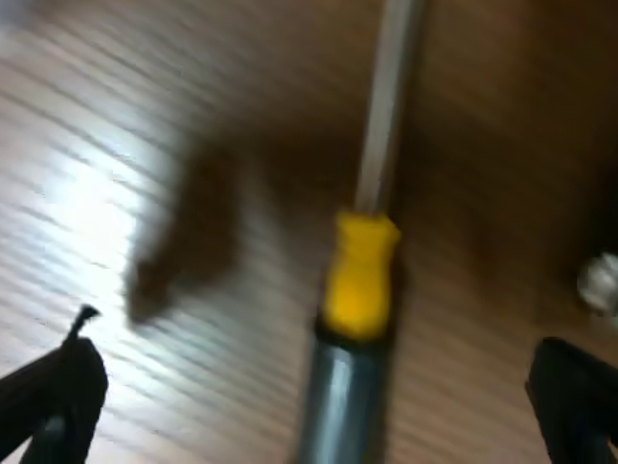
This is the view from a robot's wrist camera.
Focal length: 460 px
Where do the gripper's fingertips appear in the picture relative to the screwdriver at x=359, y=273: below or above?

Below

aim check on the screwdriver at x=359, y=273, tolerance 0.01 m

No

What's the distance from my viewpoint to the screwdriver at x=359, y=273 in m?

0.090

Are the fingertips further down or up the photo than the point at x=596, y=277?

Down

